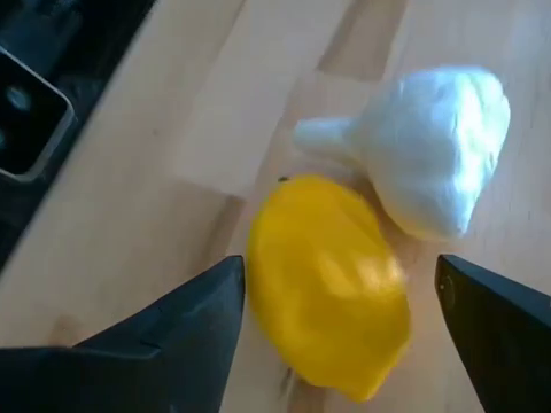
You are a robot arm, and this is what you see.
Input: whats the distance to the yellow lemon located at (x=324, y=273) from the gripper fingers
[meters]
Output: Approximately 0.014 meters.
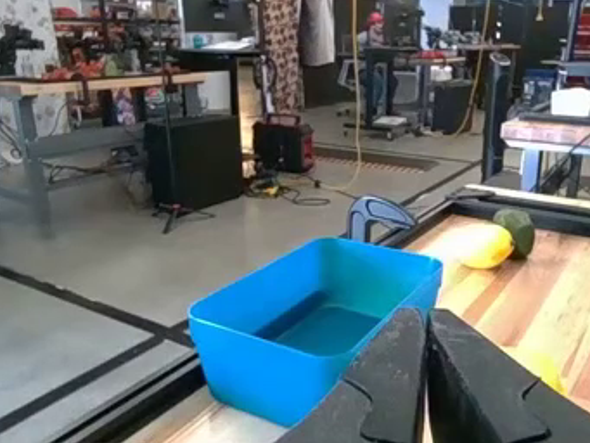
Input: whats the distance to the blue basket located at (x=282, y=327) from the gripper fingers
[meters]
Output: Approximately 0.385 meters.
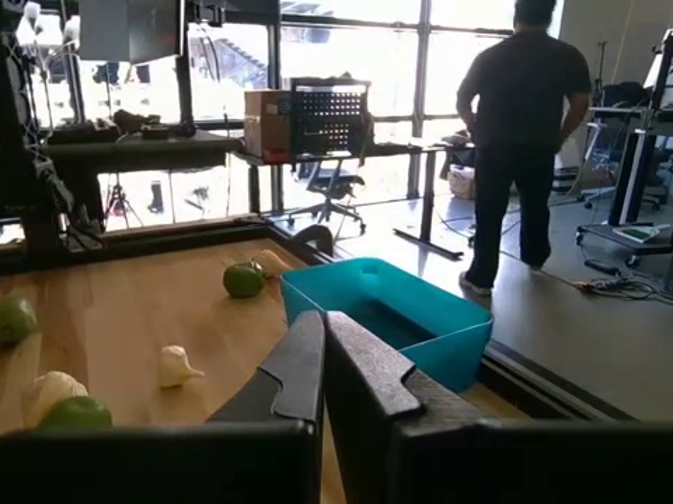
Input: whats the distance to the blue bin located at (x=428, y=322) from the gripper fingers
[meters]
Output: Approximately 0.371 meters.
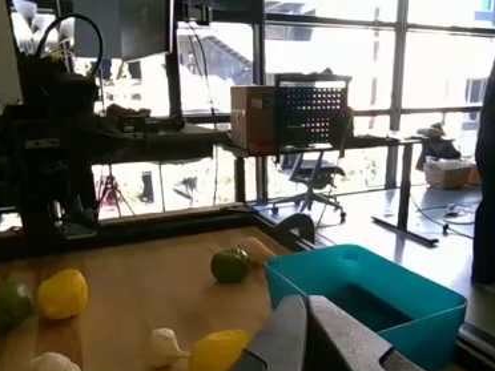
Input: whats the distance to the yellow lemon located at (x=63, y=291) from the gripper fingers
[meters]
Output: Approximately 0.444 meters.
